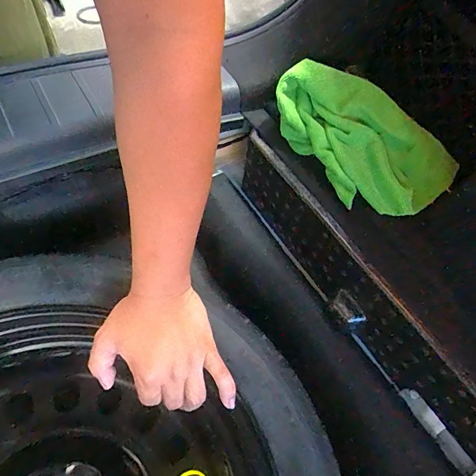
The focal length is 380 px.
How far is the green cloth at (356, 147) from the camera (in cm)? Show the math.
Endpoints: (282, 75), (427, 206)
True span ≈ 23.5 cm
Span in pixels = sqrt((427 - 282)^2 + (206 - 75)^2) = 195 px
Distance = focal length * true span / span in pixels = 380 * 23.5 / 195 = 45.8 cm
